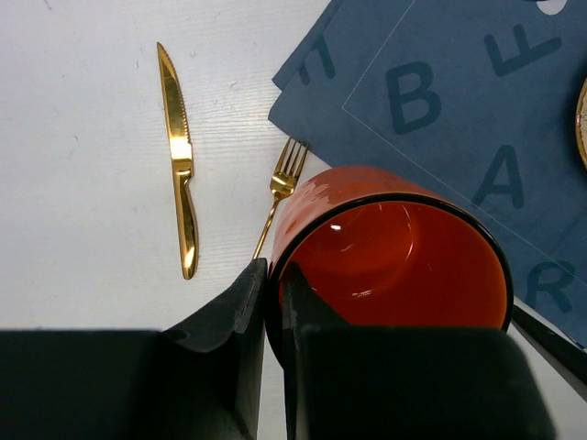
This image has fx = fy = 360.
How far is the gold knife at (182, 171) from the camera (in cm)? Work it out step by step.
Actual size ≈ 19.9 cm
Edge pixels: (170, 58), (193, 272)
Size in the image = √((193 − 170)² + (272 − 58)²) = 215 px
Distance = focal length × actual size ÷ size in the image = 360 × 19.9 ÷ 215 = 33.3 cm
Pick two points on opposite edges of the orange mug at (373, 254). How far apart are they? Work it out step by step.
Actual size ≈ 7.9 cm
Edge pixels: (270, 267), (495, 239)
Size in the image = √((495 − 270)² + (267 − 239)²) = 227 px
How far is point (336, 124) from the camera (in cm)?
32.1
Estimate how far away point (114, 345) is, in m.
0.04
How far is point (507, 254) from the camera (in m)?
0.35
